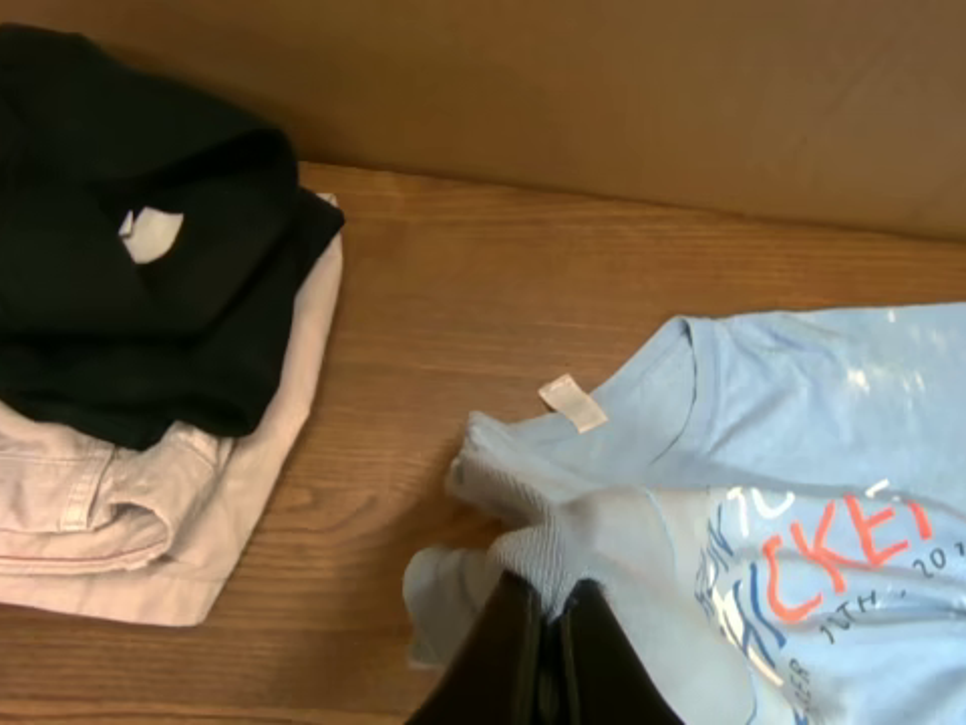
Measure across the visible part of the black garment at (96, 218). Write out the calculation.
Real size ≈ 17.6 cm
Endpoints: (42, 418), (137, 73)
Size in the image = √((137 - 42)² + (418 - 73)²) = 358 px
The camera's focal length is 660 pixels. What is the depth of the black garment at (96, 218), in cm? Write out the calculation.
Depth = focal length · real size / size in the image = 660 · 17.6 / 358 = 32.4 cm
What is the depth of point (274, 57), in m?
0.412
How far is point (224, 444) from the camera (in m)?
0.340
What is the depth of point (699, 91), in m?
0.417
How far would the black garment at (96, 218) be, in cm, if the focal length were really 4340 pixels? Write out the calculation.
Depth = focal length · real size / size in the image = 4340 · 17.6 / 358 = 213.4 cm
